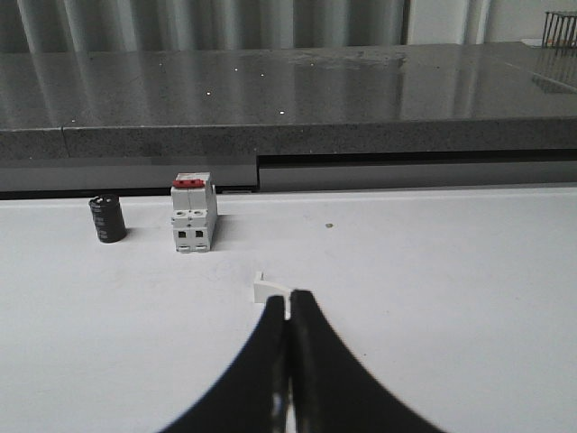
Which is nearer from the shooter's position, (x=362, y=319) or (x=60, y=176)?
(x=362, y=319)

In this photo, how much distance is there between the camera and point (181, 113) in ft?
1.891

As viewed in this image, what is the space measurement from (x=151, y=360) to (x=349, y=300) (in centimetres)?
17.1

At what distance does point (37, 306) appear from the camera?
0.398m

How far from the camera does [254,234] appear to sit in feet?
1.633

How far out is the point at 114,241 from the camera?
48.9 cm

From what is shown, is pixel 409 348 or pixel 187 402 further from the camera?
pixel 409 348

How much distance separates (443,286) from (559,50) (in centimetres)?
79.9

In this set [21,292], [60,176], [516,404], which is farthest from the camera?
[60,176]

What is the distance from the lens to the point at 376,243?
47.7 centimetres

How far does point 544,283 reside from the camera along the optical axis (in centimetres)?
41.1

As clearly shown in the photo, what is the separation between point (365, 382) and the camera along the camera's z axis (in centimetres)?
7.3

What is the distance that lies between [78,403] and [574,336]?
0.373 meters

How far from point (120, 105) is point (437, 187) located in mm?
445

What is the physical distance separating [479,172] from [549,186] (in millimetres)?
94

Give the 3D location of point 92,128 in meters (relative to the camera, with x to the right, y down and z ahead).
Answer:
(-0.229, -0.092, 0.530)

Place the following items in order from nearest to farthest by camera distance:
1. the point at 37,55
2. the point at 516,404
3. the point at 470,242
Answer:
the point at 516,404, the point at 470,242, the point at 37,55

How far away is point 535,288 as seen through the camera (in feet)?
1.331

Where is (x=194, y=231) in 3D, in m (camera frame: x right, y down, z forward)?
(-0.093, 0.026, 0.454)

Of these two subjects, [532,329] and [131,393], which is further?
[532,329]

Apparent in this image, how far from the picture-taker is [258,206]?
1.821ft

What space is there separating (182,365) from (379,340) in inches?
6.02

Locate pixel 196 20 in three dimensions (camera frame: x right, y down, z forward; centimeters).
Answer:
(-19.5, -40.9, 98.5)
